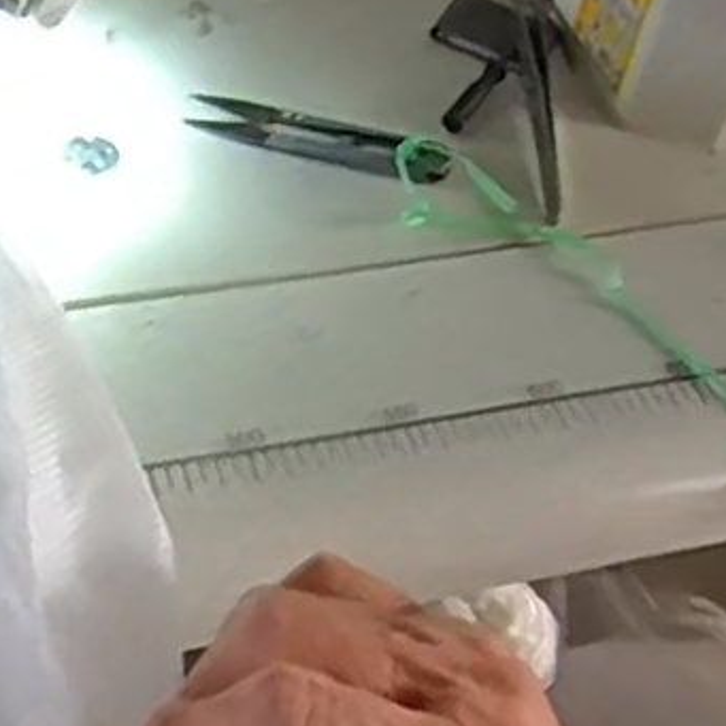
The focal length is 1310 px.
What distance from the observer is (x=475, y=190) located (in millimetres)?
469

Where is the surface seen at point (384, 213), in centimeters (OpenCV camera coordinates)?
(0.7, -5.3, 46.1)

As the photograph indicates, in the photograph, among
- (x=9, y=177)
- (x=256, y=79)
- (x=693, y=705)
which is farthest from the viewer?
(x=693, y=705)

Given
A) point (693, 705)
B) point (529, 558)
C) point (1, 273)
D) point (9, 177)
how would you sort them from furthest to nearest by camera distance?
point (693, 705) → point (9, 177) → point (529, 558) → point (1, 273)

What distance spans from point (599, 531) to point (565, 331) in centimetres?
6.7

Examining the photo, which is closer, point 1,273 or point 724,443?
point 1,273

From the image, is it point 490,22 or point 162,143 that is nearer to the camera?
point 162,143

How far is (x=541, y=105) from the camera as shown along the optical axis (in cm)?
49.8

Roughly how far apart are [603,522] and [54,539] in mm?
189

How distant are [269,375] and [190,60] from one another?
0.15m

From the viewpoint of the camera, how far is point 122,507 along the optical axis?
0.31 metres

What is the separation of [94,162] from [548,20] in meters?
0.20

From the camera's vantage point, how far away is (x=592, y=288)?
454mm

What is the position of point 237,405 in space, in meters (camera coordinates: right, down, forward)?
(-0.039, 0.013, 0.403)

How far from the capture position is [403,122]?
19.48 inches

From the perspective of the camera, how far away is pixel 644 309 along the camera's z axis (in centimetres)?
45.1

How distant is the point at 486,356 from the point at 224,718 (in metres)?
0.22

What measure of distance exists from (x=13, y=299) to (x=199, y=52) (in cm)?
19.1

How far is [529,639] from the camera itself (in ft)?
1.88

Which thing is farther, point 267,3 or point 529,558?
point 267,3

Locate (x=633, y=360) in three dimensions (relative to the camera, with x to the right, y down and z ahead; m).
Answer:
(0.088, -0.001, 0.438)

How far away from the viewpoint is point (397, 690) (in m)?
0.25

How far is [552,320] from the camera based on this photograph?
1.461 ft
